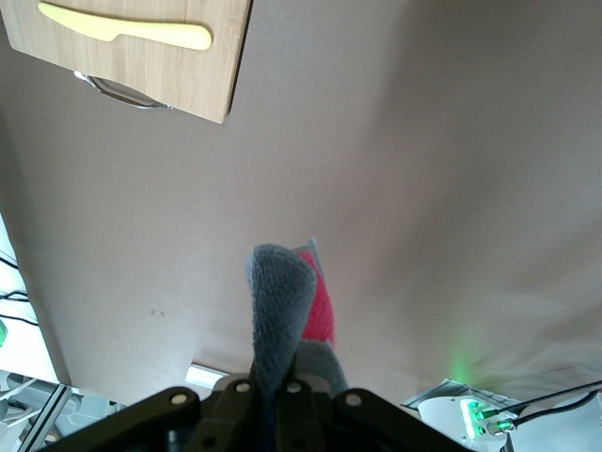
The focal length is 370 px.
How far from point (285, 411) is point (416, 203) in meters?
0.409

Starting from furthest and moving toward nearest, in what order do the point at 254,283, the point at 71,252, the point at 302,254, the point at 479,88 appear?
the point at 71,252, the point at 479,88, the point at 302,254, the point at 254,283

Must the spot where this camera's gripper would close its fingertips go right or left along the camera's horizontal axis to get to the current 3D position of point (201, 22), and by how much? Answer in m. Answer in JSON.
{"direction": "left", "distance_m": 0.086}

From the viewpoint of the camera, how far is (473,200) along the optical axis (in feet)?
1.503

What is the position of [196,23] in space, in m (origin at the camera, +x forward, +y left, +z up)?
(0.345, 0.102, 0.195)

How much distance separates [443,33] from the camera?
1.104ft

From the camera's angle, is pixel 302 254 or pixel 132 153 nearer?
pixel 302 254

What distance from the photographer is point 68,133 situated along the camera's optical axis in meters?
0.472

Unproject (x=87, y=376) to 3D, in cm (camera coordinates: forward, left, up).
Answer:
(108.1, 64.6, -44.6)

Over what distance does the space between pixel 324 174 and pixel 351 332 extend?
1.235 ft

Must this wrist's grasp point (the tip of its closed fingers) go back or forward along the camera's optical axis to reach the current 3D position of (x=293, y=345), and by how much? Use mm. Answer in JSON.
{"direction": "back", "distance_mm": 31}

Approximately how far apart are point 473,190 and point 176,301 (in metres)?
0.571

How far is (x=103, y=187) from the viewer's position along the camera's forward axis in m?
0.532

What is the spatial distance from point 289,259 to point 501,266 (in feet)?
1.605

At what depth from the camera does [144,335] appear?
84.4 centimetres

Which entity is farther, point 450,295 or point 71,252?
point 71,252

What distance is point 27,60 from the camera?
41.1 centimetres

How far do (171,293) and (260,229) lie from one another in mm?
275

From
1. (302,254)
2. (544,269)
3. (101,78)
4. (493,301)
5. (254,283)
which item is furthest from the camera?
(493,301)

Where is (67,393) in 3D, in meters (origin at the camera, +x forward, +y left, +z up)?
(1.216, 0.797, -0.559)

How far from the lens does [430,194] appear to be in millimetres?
462

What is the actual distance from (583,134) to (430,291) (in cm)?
30.6

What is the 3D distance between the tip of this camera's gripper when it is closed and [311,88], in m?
0.308

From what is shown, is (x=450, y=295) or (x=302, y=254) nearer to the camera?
(x=302, y=254)

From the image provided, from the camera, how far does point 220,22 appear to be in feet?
1.125

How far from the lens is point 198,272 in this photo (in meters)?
0.644

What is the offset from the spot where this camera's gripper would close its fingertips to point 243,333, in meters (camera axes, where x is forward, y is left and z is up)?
(0.610, 0.117, -0.166)
